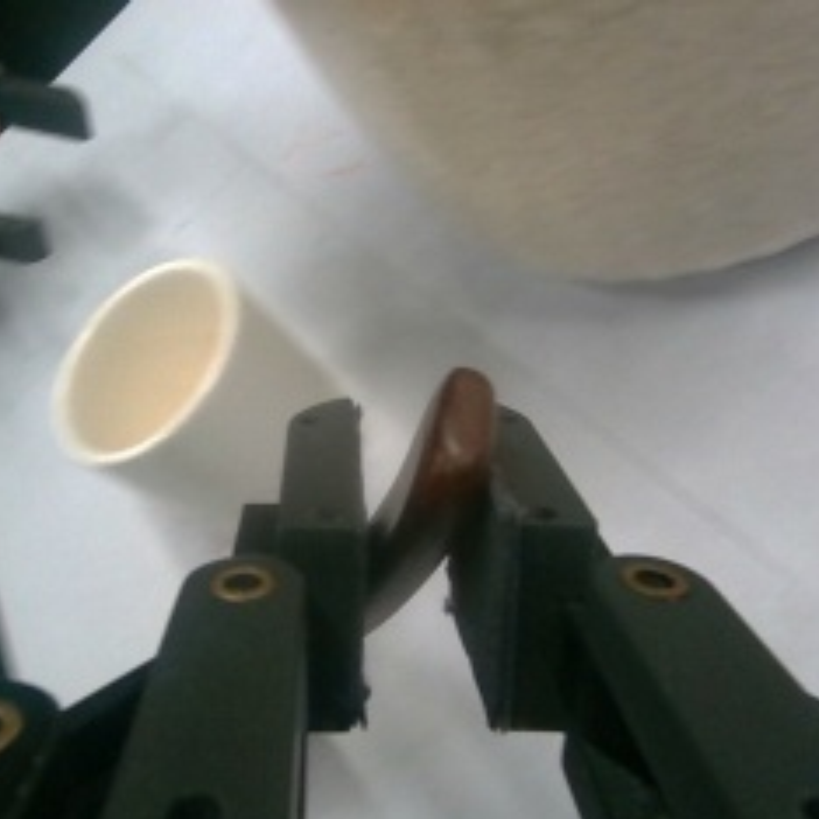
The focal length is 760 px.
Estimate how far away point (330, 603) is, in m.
0.078
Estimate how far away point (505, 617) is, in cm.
7.8
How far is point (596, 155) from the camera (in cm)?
15.2
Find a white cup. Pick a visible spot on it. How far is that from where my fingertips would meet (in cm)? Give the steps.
Where the fingertips would meet: pixel (394, 477), depth ≈ 11.2 cm
White cup: pixel (131, 404), depth ≈ 22.7 cm
Forward = object depth - fingertip depth = 22.7 - 11.2 = 11.5 cm
Right of the fingertips ≈ -6.9 cm
Down from the fingertips ≈ -1.3 cm
Distance = √(forward² + right² + down²) = √(11.5² + (-6.9)² + (-1.3)²) = 13.5 cm
